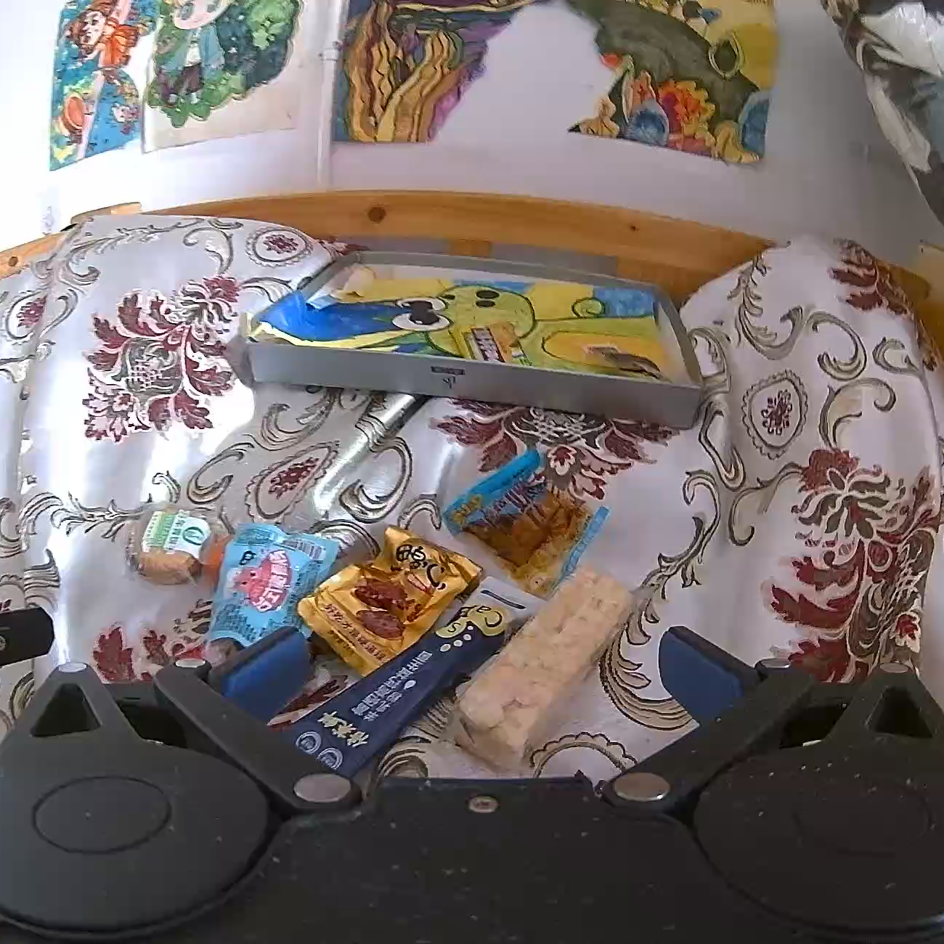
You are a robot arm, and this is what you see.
[INFO] farther target (the round wrapped cake, the pale puffed-rice bar): the round wrapped cake
[INFO] nearer the camera, the gold packet at column 383, row 603 or the navy stick packet at column 398, row 690: the navy stick packet
[INFO] deeper object, the floral cloth vs the grey tray: the grey tray
[INFO] the pale puffed-rice bar aperture needed: 3.8 cm
[INFO] the light blue pouch range from camera: 28.0 cm
[INFO] camera range to the wooden rail: 53.3 cm
